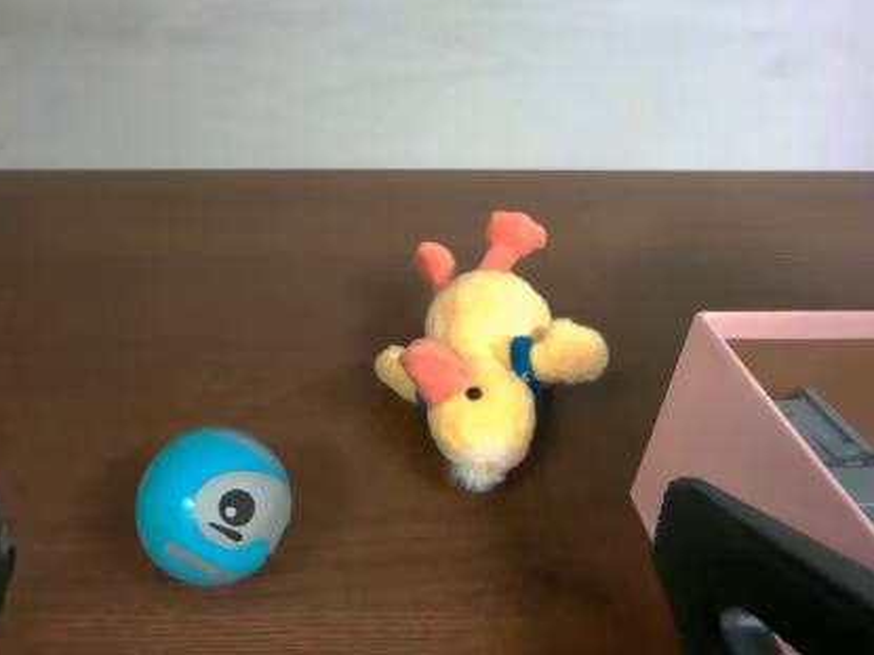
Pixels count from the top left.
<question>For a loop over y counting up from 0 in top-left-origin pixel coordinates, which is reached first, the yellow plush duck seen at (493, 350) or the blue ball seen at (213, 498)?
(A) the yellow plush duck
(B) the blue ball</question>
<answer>A</answer>
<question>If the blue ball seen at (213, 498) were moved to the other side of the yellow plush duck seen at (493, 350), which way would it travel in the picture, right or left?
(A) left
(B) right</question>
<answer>B</answer>
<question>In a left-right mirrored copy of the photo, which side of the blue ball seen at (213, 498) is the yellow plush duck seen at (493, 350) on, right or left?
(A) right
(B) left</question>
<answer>B</answer>
